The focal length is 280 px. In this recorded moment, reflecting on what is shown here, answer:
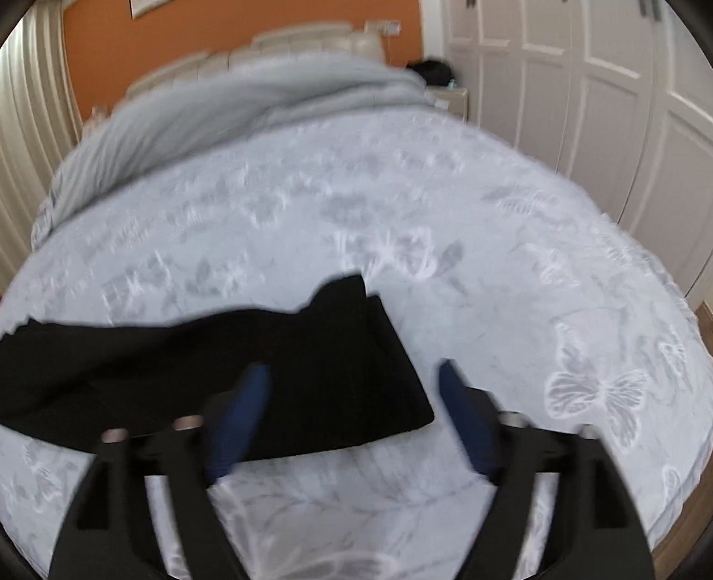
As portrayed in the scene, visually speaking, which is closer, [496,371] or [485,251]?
[496,371]

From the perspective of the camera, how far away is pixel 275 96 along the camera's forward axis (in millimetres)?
752

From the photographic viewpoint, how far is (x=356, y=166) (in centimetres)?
47.6

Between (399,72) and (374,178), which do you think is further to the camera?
(399,72)

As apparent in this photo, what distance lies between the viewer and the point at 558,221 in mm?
329

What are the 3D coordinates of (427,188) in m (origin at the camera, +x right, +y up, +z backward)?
(0.108, 0.153, -0.400)

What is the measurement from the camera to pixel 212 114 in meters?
0.68

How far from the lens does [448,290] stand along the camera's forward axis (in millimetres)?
259

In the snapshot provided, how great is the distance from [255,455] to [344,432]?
0.07m

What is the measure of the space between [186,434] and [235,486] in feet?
0.44

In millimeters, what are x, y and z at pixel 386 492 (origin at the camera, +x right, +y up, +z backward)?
(20, -130, -148)

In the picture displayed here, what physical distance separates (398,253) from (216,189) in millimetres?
407

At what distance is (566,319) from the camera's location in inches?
8.65

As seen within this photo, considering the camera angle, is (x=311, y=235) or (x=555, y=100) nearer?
(x=311, y=235)

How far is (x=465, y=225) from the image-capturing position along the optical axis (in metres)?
0.33

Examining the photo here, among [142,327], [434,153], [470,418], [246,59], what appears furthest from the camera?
[246,59]

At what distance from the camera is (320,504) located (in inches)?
5.72

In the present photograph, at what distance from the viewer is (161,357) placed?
222 millimetres

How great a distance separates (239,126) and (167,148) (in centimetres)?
25.3

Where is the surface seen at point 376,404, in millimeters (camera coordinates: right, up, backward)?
(14, -78, -182)

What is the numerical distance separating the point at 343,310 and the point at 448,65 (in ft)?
6.57

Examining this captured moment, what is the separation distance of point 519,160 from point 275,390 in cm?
61.2

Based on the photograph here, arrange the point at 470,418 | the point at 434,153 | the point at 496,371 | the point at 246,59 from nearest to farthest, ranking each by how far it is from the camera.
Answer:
the point at 470,418, the point at 496,371, the point at 434,153, the point at 246,59
